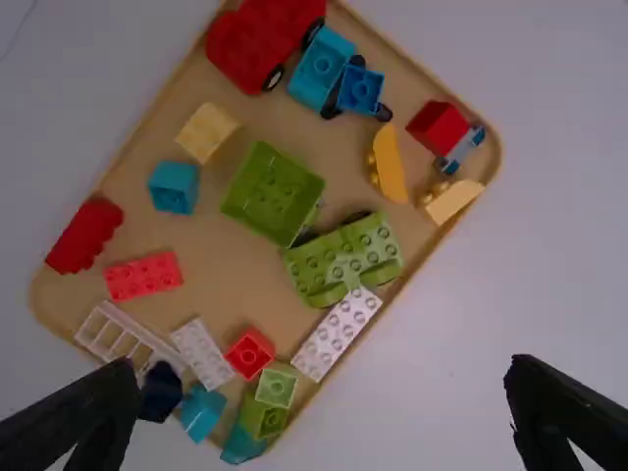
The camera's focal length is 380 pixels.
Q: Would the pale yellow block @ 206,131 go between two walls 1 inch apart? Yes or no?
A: no
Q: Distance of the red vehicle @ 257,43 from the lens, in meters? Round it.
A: 0.29
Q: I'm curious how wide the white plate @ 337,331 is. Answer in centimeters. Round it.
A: 3
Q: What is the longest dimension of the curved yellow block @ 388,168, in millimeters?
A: 57
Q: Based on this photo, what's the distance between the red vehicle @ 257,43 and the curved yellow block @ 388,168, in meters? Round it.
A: 0.14
